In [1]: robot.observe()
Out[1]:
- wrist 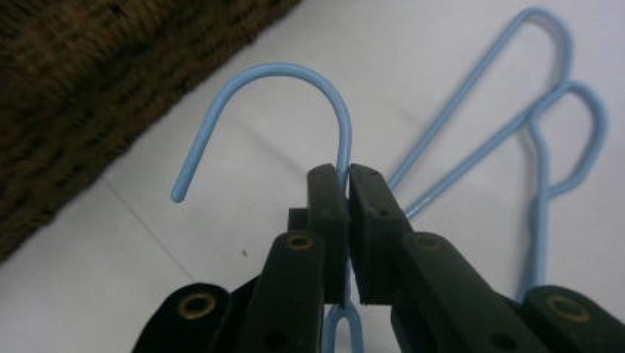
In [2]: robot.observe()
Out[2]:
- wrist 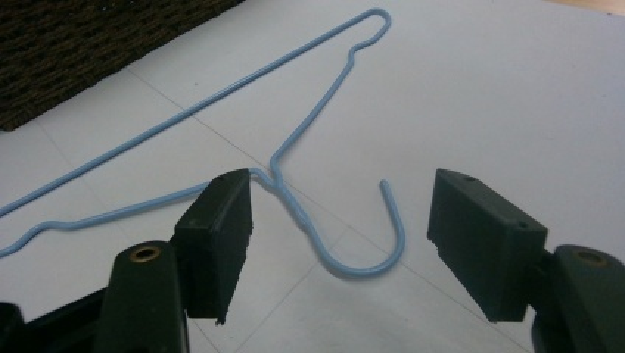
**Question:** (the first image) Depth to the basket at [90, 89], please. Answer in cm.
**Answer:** 14.4 centimeters

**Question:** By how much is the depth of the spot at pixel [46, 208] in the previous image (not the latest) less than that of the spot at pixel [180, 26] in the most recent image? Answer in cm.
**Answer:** 17.8 centimeters

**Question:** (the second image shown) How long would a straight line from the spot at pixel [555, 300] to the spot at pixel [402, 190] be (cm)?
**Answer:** 13.5 centimeters

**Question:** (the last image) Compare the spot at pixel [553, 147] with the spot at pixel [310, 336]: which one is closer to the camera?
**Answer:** The spot at pixel [310, 336]

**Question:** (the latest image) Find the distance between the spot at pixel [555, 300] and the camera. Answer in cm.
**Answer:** 6.0 centimeters

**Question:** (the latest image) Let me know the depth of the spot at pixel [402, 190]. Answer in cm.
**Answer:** 19.4 centimeters

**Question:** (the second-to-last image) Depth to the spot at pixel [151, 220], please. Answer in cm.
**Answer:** 16.8 centimeters

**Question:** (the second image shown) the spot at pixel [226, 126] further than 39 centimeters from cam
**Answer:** No

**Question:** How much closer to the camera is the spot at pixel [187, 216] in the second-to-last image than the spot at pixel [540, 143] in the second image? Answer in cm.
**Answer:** 3.5 centimeters

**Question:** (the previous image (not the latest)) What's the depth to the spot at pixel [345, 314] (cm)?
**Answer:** 14.6 centimeters

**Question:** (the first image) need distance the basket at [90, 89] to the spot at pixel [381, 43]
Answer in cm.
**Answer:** 15.2 centimeters

